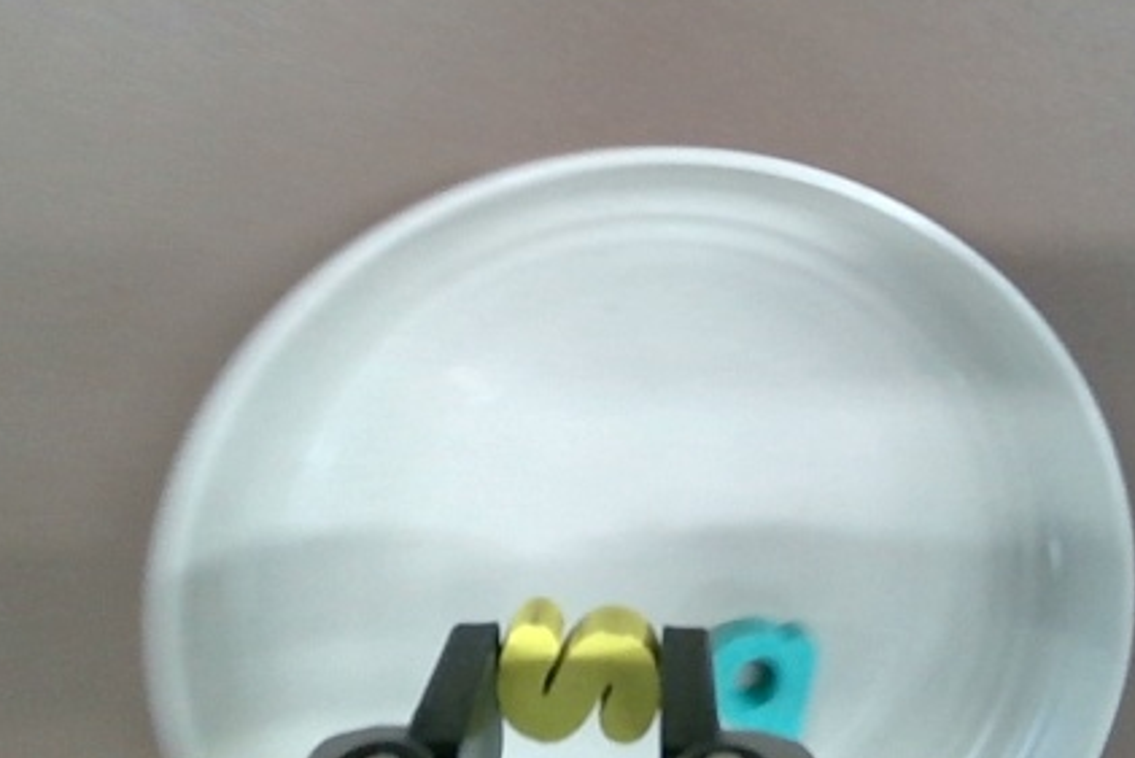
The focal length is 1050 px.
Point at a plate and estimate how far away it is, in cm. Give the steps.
Position in the image: (680, 384)
Edges: (178, 456), (1128, 508)
Size in the image = √((1128 − 178)² + (508 − 456)²) = 951 px
True size ≈ 19.0 cm
Depth = focal length × true size ÷ size in the image = 1050 × 19.0 ÷ 951 = 21.0 cm
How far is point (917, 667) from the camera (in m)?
0.237
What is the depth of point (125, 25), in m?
0.207
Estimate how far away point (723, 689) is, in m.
0.228
